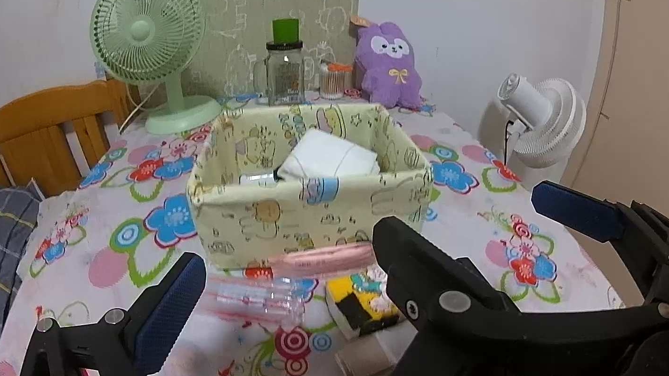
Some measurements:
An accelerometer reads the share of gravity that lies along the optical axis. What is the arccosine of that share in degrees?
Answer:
roughly 53 degrees
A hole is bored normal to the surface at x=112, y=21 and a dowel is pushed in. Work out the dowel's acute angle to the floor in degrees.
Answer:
roughly 2 degrees
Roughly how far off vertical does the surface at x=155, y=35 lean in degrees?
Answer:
roughly 10 degrees
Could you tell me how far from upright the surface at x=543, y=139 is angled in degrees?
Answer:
roughly 25 degrees
